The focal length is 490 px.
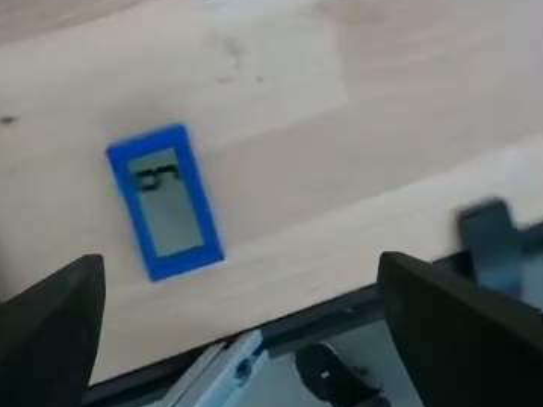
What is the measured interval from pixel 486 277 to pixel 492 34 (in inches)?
4.59

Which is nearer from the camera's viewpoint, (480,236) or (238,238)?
(238,238)

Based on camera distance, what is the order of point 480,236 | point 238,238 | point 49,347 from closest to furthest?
point 49,347
point 238,238
point 480,236

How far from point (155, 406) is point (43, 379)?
0.591 ft

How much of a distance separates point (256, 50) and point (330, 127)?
0.161 ft

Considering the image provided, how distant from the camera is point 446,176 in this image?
0.825ft

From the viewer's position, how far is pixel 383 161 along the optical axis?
0.788 ft

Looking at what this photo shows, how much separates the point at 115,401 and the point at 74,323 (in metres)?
0.171

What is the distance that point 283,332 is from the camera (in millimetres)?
249

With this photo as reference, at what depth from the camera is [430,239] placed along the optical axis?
0.846ft

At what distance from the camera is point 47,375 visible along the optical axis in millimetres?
72

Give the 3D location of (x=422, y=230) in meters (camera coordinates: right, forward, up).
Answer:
(0.073, 0.256, -0.013)

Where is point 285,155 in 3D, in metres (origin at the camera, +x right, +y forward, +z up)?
(0.005, 0.226, 0.022)

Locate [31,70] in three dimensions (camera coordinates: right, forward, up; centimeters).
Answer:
(-9.8, 18.5, 5.4)

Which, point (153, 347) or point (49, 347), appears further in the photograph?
point (153, 347)

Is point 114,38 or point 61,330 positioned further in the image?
point 114,38

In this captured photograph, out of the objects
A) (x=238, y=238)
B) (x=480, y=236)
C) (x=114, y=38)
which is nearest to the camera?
(x=114, y=38)

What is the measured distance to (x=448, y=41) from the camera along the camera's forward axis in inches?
9.20

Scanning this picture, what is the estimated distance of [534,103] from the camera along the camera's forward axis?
0.254m

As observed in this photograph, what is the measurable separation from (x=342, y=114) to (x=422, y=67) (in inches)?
1.68

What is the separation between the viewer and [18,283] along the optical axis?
0.672 ft

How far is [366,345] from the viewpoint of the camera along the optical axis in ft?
0.864
